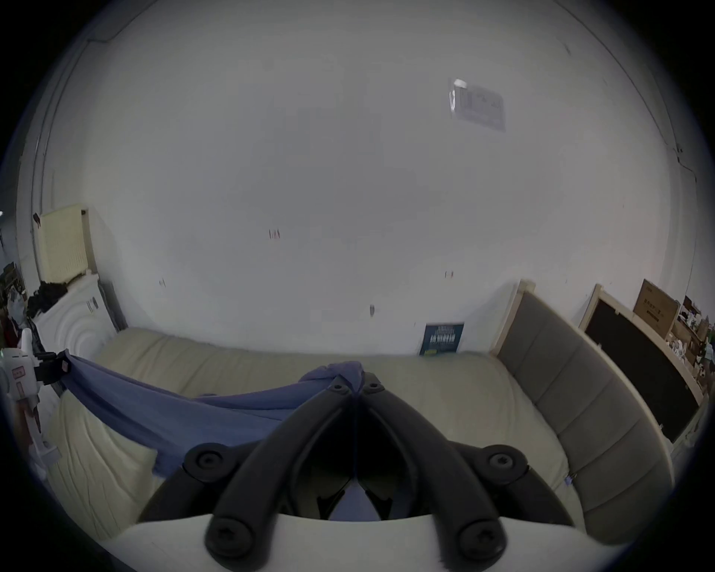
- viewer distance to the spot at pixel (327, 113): 50.9 centimeters
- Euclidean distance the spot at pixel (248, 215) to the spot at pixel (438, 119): 71.1 centimeters
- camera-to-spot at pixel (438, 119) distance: 51.2 centimeters
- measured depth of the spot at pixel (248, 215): 63.6 centimeters
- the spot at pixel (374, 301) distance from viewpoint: 77.5 centimeters
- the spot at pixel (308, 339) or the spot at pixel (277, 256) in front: the spot at pixel (277, 256)
